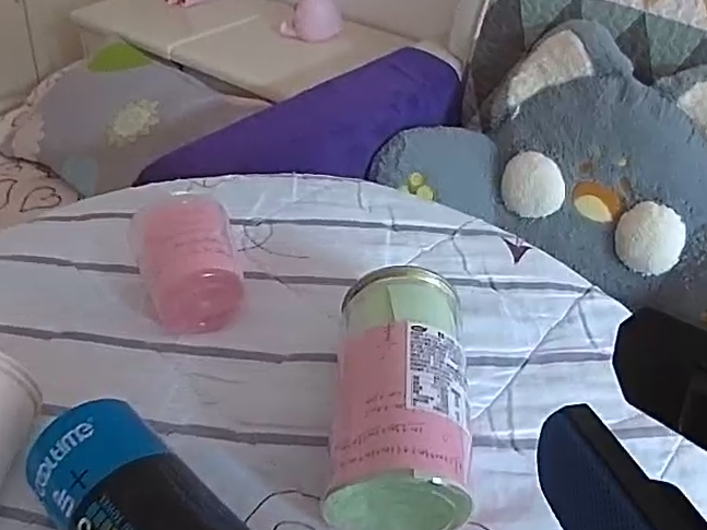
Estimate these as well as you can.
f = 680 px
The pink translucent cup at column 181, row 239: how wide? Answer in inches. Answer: 2.2in
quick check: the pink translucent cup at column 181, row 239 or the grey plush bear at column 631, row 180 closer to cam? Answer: the pink translucent cup
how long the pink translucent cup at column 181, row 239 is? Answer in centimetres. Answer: 9.0cm
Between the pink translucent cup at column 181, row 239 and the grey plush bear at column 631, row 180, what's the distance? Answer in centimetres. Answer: 64.9cm
